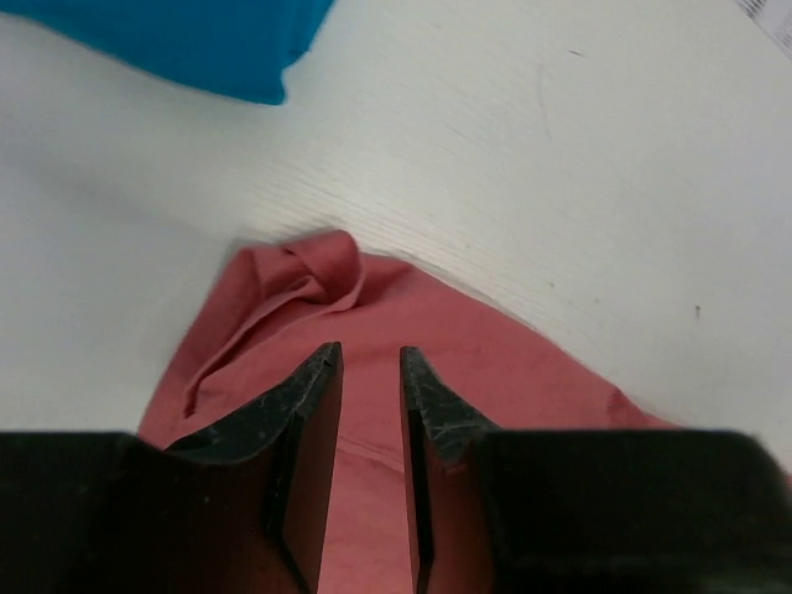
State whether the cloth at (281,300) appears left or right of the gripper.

left

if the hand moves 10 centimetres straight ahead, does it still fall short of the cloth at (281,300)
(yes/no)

no

